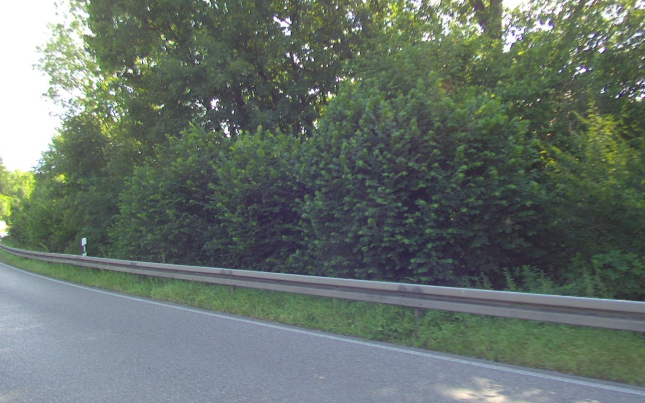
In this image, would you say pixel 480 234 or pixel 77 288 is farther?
pixel 77 288

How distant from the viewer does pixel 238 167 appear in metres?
11.5

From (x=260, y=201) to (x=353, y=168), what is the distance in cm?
308

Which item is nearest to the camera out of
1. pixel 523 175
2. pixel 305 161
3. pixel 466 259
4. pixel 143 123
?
pixel 523 175

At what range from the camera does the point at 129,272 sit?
1160 centimetres

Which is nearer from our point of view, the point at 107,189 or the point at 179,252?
the point at 179,252

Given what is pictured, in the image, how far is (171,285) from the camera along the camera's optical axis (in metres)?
11.3

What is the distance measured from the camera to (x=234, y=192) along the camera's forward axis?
12.0 m

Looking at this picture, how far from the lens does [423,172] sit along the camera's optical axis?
8.42 meters

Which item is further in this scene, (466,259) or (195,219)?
(195,219)

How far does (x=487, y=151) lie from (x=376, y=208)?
2526 millimetres

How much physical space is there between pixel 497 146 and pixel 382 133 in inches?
88.0

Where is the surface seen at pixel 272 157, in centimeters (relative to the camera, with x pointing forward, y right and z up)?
(1082, -119, 101)

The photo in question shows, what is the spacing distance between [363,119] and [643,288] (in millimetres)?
5439

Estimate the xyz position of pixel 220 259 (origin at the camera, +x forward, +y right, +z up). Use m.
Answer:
(12.40, -2.80, -1.54)

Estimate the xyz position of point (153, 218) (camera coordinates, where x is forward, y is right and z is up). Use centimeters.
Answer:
(1290, -485, -46)

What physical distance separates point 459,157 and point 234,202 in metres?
5.43

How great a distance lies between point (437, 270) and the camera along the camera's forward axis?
26.5ft

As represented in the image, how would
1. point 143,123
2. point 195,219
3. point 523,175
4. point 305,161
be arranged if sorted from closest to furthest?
point 523,175 → point 305,161 → point 195,219 → point 143,123

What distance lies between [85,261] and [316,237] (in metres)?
8.21

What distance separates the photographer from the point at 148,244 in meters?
12.4

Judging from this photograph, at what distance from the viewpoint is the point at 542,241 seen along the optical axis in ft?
28.7

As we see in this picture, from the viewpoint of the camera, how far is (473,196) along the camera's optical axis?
8.07 metres
